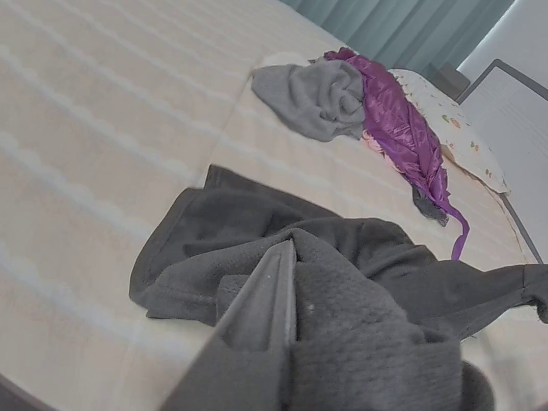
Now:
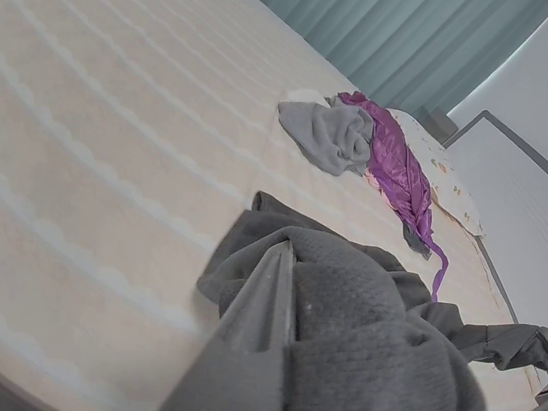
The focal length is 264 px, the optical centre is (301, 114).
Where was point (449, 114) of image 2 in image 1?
[459, 68]
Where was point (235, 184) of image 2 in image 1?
[184, 160]
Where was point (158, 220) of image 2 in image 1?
[83, 207]
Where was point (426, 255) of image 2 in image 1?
[442, 221]
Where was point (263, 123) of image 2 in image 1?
[229, 92]
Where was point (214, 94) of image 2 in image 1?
[169, 68]
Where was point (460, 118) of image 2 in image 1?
[471, 71]
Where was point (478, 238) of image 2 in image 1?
[503, 195]
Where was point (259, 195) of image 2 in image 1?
[211, 170]
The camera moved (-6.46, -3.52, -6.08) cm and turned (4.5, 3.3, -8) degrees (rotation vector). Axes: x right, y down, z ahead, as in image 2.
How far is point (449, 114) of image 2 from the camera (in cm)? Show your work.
In image 1: (459, 68)
Lens distortion: too large to triangulate
Estimated depth ≈ 171.5 cm
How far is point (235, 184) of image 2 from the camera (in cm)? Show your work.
In image 1: (184, 160)
Lens distortion: too large to triangulate
Estimated depth ≈ 31.6 cm
